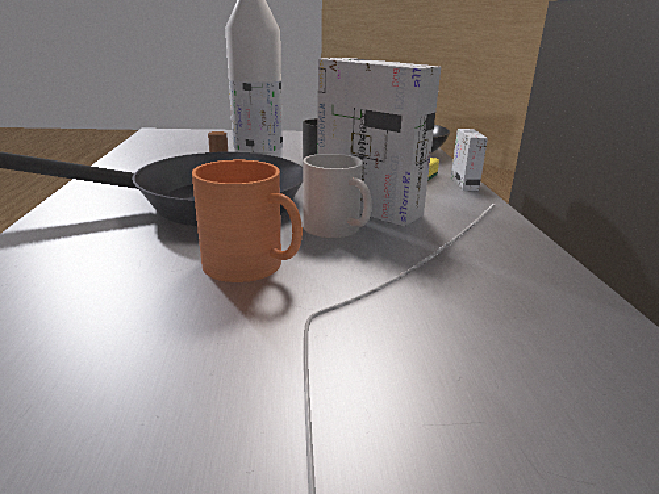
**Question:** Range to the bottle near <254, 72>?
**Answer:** 761 mm

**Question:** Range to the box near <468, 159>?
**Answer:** 762 mm

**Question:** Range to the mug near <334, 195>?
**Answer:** 573 mm

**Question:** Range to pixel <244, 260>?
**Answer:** 481 mm

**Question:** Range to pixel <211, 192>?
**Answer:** 453 mm

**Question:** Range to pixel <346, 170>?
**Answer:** 563 mm

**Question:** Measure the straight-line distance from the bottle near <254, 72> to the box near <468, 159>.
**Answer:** 376 mm

